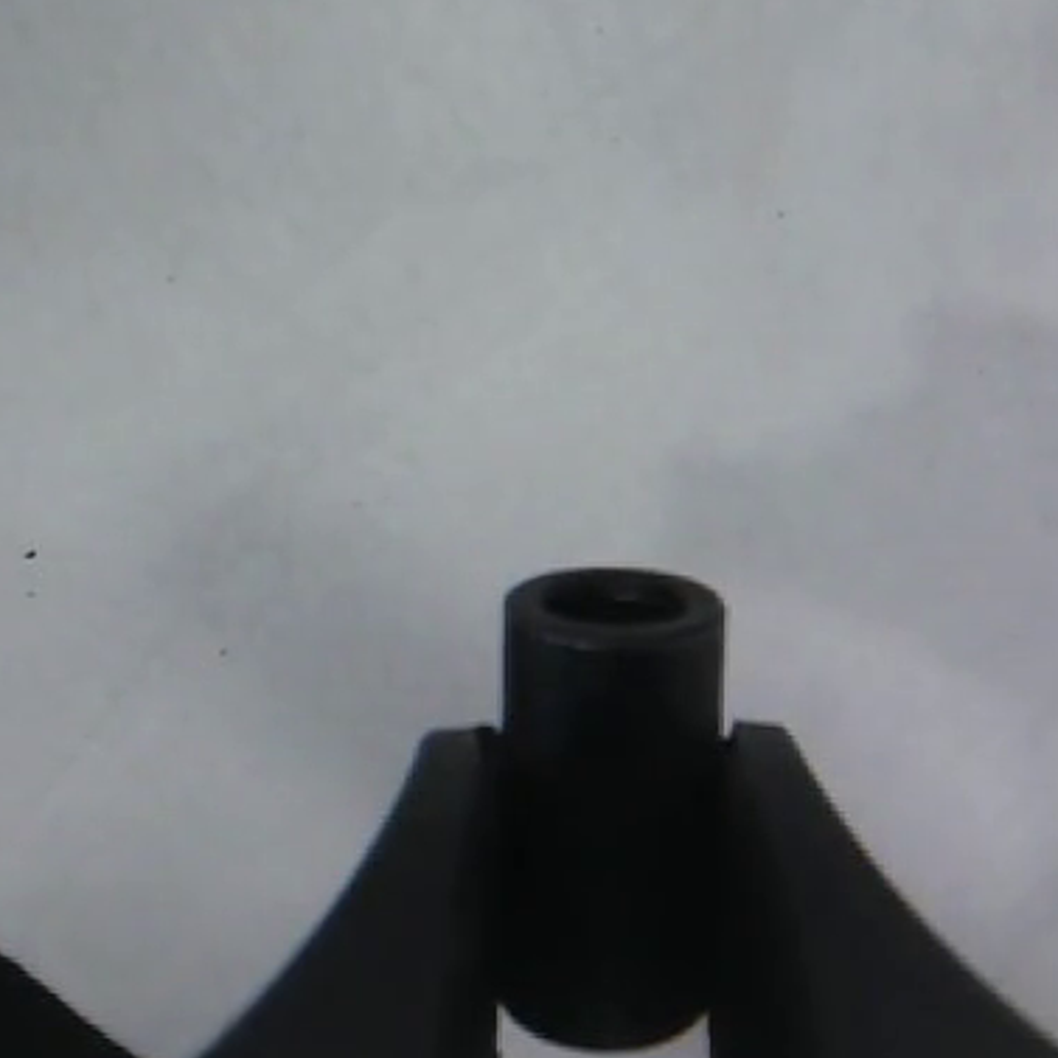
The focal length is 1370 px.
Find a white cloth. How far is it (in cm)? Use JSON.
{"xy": [108, 214], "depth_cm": 22.4}
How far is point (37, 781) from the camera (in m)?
0.24
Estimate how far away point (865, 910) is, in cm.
8.6
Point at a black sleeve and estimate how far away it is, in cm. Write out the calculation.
Position in the image: (610, 871)
Opposite edges: (611, 568), (611, 1050)
Apparent size = 1050 - 568 = 482 px
Physical size ≈ 3.9 cm
Depth = focal length · physical size / apparent size = 1370 · 3.9 / 482 = 11.1 cm
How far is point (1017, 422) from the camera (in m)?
0.23
